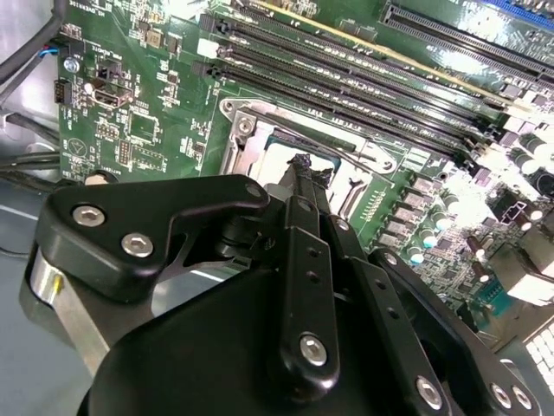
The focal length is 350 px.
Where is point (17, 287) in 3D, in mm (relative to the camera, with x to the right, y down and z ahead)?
(-148, 46, 194)

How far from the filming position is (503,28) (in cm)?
15.0

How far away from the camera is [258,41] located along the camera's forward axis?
0.537 feet

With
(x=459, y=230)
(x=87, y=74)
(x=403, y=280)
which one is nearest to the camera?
(x=403, y=280)

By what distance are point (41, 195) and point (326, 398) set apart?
0.268 m

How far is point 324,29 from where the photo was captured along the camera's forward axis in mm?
158

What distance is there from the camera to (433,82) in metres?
0.165

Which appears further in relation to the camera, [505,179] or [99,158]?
[99,158]

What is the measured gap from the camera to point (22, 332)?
17.7cm

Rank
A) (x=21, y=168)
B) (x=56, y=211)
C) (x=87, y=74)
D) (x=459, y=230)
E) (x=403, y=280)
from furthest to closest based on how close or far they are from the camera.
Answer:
(x=21, y=168) > (x=459, y=230) > (x=87, y=74) > (x=403, y=280) > (x=56, y=211)

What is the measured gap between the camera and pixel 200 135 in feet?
0.648

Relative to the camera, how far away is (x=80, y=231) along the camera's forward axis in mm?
68

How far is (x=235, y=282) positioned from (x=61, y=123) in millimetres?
186

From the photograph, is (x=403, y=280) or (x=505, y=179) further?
(x=505, y=179)

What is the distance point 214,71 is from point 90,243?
0.120 meters

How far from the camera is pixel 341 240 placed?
11.5 cm

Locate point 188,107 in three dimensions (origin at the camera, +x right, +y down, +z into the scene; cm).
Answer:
(-4.8, -5.5, 18.9)

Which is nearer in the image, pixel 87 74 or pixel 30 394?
pixel 30 394

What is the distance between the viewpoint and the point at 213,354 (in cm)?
6.1

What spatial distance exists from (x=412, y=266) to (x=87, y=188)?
20.6 cm

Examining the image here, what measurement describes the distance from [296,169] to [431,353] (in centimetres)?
8.6

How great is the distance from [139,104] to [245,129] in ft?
0.204

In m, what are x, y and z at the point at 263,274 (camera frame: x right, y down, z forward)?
(-0.003, 0.017, 0.086)
